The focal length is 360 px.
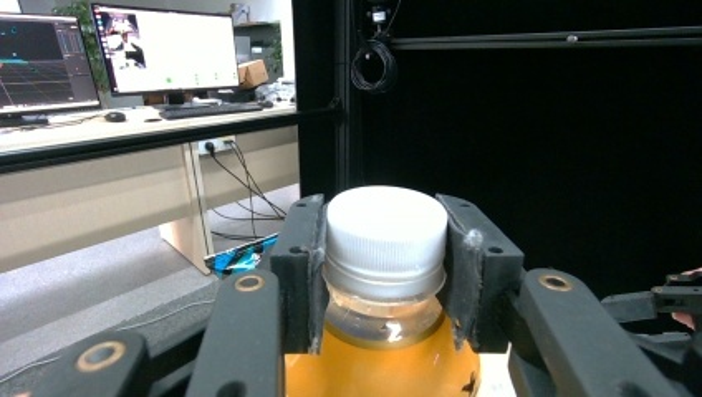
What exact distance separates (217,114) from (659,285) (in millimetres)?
1614

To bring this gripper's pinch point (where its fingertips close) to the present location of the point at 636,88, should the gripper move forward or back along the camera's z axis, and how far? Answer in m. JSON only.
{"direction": "forward", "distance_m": 0.763}

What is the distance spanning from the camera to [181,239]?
1.770 meters

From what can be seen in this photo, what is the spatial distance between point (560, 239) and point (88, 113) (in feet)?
6.083

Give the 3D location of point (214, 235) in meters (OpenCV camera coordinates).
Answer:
(-0.749, 0.212, 1.993)

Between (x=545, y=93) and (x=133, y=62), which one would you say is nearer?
(x=545, y=93)

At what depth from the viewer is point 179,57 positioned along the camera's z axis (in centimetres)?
162.6

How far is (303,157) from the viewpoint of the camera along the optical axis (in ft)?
4.697

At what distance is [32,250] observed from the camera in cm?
116.2

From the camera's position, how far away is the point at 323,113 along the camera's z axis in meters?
1.334

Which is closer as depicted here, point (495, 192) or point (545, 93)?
point (545, 93)

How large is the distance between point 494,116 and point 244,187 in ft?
3.695

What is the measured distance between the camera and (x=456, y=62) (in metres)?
1.139

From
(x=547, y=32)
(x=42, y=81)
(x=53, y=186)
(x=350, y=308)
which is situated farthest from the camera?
(x=42, y=81)

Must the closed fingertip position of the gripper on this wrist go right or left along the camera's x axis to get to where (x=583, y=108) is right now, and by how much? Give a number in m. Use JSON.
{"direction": "right", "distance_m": 0.616}

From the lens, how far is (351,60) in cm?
130.5

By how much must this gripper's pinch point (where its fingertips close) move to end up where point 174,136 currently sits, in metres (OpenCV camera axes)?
(-0.485, -0.173, 0.859)

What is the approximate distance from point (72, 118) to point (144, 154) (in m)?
0.408

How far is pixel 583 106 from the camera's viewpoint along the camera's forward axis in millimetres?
953

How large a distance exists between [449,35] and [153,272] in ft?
5.310

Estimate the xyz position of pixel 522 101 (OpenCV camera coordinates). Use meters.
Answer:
(0.506, -0.281, 1.048)

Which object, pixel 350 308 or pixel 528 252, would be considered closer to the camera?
pixel 350 308

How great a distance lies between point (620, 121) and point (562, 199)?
0.253 m

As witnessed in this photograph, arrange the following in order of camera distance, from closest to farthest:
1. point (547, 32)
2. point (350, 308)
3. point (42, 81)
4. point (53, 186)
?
point (350, 308) → point (547, 32) → point (53, 186) → point (42, 81)

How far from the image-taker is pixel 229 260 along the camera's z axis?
1.034 ft

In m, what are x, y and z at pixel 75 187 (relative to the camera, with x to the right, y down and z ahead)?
(-0.923, -0.033, 1.201)

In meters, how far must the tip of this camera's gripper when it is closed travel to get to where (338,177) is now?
1.410
